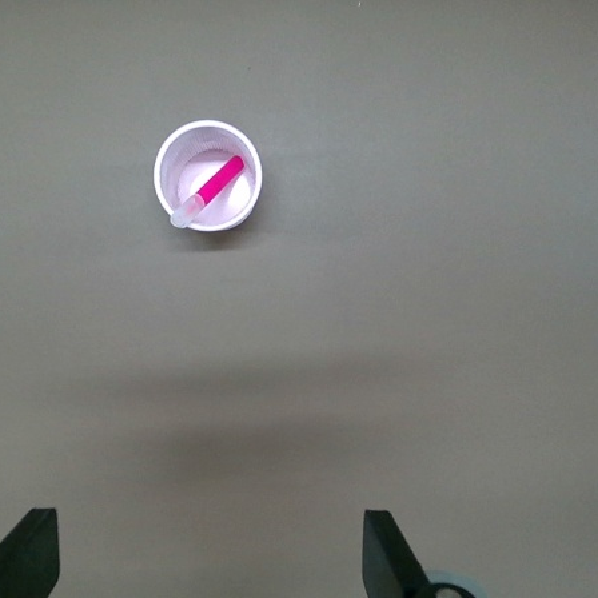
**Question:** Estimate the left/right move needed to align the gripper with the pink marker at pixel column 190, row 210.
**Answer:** left 3.6cm

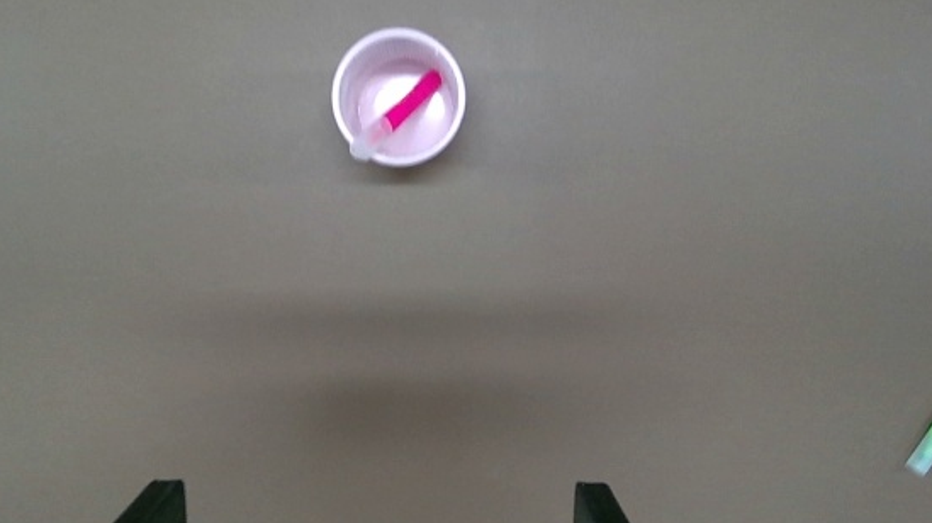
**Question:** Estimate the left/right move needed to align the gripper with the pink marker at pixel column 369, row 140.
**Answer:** left 2.6cm

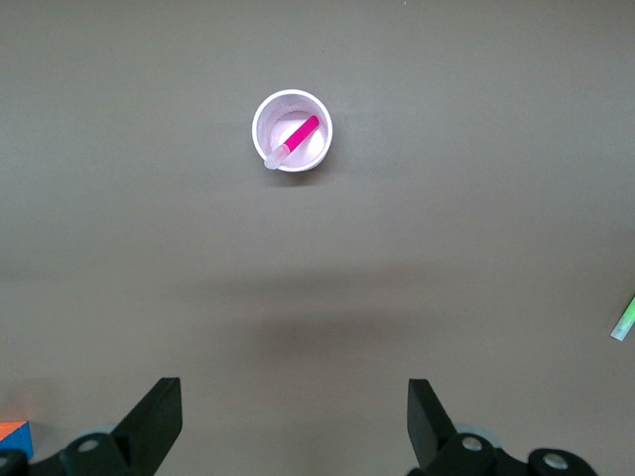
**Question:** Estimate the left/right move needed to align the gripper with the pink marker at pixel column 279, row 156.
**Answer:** left 3.5cm

